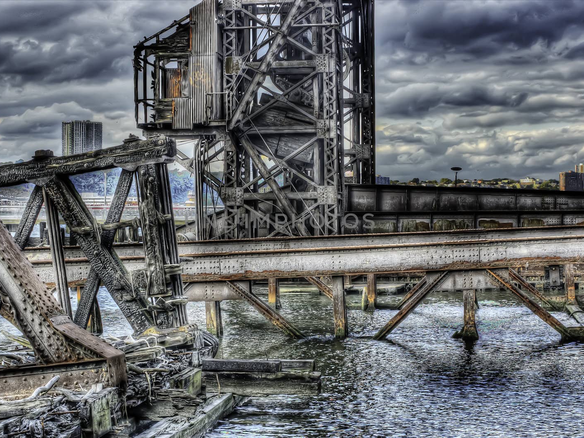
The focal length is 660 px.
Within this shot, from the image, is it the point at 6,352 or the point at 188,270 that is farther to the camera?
the point at 188,270

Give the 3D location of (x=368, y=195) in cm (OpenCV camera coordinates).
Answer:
(311, -94, 2695)

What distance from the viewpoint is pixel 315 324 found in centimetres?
1902

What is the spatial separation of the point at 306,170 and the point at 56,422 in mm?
20346

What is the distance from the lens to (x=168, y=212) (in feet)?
31.7

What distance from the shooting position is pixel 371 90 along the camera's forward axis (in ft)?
97.9

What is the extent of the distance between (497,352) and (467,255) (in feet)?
7.56

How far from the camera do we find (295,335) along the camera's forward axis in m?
16.4

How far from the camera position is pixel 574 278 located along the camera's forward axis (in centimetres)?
2350

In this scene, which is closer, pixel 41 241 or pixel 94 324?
pixel 94 324

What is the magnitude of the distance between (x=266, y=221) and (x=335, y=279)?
7939 millimetres

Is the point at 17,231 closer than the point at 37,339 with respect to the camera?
No

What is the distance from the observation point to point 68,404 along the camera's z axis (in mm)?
6734

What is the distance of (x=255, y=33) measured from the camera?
25.1 meters

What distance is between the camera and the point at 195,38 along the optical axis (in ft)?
76.4

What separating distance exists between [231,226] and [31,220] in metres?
14.7

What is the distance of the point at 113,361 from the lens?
23.2 feet

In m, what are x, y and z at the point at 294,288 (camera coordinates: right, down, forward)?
(0.08, 2.80, 26.60)

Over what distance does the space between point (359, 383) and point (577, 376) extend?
417 cm

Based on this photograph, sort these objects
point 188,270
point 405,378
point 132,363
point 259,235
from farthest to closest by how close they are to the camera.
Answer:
point 259,235
point 188,270
point 405,378
point 132,363

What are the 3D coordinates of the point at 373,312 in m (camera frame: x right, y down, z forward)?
(2.62, 3.02, 21.22)

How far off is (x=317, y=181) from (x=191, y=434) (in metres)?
15.4

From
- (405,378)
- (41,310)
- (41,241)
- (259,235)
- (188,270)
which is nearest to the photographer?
(41,310)
